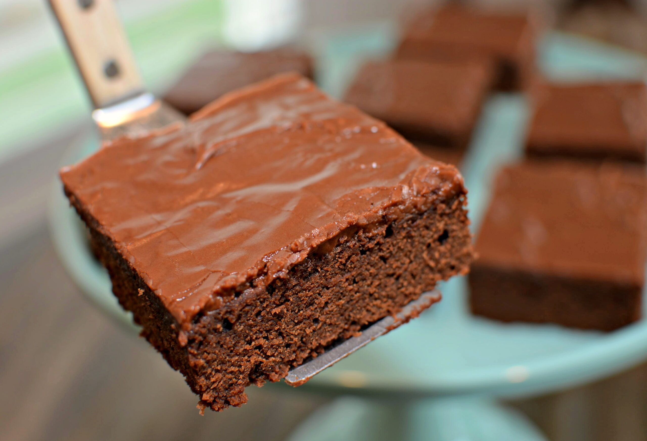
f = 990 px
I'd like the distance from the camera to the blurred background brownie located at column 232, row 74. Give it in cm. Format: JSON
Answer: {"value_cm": 37.2}
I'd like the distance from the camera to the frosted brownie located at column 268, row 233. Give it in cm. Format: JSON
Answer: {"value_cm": 19.3}
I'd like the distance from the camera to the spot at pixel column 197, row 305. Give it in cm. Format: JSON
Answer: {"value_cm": 18.6}
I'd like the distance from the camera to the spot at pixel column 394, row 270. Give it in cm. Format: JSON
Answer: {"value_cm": 20.9}
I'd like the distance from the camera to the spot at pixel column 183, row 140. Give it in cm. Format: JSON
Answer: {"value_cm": 21.2}
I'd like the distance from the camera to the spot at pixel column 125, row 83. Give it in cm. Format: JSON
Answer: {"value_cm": 22.0}
